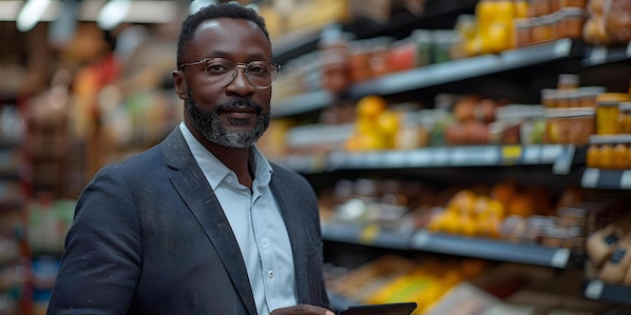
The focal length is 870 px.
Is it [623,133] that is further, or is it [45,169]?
[45,169]

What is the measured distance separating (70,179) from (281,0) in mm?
5320

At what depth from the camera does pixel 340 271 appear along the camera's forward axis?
5136 millimetres

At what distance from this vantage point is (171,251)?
1904 mm

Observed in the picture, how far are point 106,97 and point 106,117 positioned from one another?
271mm

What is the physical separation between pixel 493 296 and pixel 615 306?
685 mm

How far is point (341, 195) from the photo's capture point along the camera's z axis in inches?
207

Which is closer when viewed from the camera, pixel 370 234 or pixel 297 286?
pixel 297 286

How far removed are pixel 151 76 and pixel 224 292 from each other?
6661 mm

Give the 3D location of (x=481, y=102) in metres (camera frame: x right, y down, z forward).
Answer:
(0.74, -0.24, 3.85)

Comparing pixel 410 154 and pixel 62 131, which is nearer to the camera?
pixel 410 154

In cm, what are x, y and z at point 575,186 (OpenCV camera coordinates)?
(103, 12, 342)

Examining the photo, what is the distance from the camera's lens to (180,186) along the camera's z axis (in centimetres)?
200

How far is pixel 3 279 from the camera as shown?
8.45 m

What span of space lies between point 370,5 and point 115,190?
117 inches

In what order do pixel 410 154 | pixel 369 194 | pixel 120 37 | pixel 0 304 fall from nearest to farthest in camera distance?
pixel 410 154
pixel 369 194
pixel 0 304
pixel 120 37

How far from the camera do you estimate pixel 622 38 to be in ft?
8.97

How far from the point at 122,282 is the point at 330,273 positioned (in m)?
3.42

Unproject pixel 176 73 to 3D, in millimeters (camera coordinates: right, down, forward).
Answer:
(-339, -206, 2112)

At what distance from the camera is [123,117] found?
9387 mm

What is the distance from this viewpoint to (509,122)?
3421 mm

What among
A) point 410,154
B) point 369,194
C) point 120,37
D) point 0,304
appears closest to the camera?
point 410,154

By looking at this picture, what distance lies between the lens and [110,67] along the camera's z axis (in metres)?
9.93
